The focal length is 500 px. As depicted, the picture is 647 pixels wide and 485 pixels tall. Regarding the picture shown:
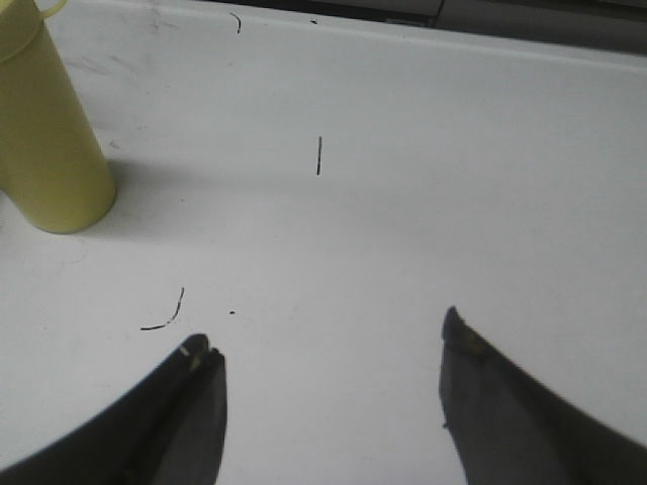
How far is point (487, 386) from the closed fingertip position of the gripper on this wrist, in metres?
0.040

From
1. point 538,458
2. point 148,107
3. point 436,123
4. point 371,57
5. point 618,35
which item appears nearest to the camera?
point 538,458

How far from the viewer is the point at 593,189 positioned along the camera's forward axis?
0.413m

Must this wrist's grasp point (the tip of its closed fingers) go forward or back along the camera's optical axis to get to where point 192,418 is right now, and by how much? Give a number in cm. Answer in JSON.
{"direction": "back", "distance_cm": 2.5}

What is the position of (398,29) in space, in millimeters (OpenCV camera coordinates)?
(76, -194, 483)

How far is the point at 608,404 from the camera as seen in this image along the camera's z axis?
0.324 meters

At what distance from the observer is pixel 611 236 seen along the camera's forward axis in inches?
15.38

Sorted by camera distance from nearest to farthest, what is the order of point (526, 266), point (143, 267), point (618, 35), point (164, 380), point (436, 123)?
1. point (164, 380)
2. point (143, 267)
3. point (526, 266)
4. point (436, 123)
5. point (618, 35)

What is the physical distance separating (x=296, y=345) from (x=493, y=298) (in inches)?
5.66

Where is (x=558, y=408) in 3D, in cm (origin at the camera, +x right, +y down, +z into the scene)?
(3.7, 2.8, 7.8)

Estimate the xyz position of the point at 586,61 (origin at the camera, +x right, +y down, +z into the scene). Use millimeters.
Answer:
(260, -166, 491)

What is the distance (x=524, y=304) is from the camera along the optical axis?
0.353 m

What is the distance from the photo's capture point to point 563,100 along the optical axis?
461mm

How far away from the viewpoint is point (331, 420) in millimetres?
301

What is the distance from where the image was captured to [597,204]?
406 mm

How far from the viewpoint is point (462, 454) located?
102 millimetres

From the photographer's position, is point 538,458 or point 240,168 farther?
point 240,168

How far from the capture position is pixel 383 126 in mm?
422

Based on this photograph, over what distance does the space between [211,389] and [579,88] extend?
485mm

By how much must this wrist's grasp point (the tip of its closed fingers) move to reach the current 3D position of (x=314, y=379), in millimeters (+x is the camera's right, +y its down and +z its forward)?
(-6, 61, 196)

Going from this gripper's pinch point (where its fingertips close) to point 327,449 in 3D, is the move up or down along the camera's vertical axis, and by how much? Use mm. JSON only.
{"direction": "down", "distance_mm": 96}

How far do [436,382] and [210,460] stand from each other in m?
0.242

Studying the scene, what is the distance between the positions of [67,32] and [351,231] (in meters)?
0.303

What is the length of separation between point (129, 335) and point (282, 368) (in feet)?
0.320

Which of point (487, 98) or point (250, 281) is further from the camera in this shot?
point (487, 98)

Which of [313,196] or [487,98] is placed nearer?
[313,196]

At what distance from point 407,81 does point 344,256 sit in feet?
0.625
